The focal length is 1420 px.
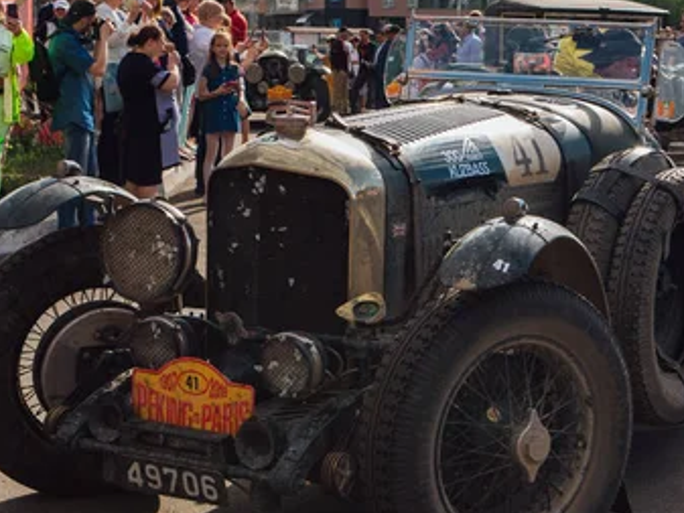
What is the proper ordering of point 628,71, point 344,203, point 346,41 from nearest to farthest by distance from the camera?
1. point 344,203
2. point 628,71
3. point 346,41

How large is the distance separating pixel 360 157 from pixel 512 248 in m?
0.76

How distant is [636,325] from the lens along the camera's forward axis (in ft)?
17.5

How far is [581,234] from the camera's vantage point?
17.8 ft

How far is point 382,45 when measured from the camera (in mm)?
22430

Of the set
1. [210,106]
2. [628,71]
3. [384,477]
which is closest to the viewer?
[384,477]

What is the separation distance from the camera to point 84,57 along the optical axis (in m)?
10.4

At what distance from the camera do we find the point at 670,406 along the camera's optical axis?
5508 millimetres

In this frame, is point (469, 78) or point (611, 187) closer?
point (611, 187)

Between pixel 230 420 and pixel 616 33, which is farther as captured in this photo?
pixel 616 33

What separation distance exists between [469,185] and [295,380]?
119cm

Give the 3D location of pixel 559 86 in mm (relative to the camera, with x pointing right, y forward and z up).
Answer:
(1010, 6571, 793)

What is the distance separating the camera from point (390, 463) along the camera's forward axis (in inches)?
159

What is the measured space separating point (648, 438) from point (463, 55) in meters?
2.07

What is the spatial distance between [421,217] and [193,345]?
913 millimetres

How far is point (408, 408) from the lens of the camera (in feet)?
13.4

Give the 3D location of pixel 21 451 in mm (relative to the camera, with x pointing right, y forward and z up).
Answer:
(-1146, 5166, -697)

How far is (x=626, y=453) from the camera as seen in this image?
466cm

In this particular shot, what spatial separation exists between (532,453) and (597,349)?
1.35 feet

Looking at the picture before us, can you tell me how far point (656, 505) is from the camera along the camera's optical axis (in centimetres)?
521

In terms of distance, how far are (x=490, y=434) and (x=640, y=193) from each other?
59.0 inches

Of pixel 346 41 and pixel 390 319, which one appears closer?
pixel 390 319

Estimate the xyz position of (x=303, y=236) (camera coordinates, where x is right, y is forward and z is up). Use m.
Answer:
(-0.13, 4.93, 0.07)
